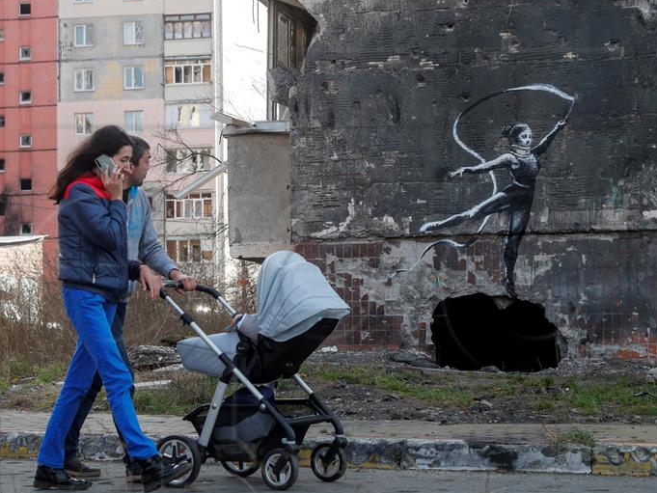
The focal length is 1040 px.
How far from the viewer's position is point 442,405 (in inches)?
347

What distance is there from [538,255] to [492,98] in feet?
6.18

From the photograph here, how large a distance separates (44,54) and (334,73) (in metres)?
46.2

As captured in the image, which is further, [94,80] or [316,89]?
[94,80]

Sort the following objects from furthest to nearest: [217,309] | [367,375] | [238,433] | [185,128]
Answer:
[185,128]
[217,309]
[367,375]
[238,433]

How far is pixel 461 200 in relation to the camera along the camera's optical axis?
39.5ft

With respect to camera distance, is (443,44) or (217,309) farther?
(217,309)

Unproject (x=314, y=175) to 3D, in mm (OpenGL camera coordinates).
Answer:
(-173, 851, -12390)

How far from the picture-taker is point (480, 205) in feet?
39.4

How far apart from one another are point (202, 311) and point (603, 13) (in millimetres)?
9522

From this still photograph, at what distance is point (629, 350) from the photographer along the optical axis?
1167cm

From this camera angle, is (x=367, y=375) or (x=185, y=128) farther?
(x=185, y=128)

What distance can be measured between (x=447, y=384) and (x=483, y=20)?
14.7 ft

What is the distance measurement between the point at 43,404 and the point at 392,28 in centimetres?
598

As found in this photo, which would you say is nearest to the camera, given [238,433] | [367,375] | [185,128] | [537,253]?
[238,433]

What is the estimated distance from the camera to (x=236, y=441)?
19.5 feet

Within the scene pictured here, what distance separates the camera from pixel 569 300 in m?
11.8

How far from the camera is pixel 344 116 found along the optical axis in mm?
12345

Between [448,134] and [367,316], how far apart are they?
233 cm

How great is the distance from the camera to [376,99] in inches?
483

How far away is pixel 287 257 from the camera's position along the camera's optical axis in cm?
625

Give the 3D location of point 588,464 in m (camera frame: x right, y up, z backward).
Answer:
(1.66, -1.40, -6.66)

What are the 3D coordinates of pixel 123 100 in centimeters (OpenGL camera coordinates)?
(-1062, 753, -5367)
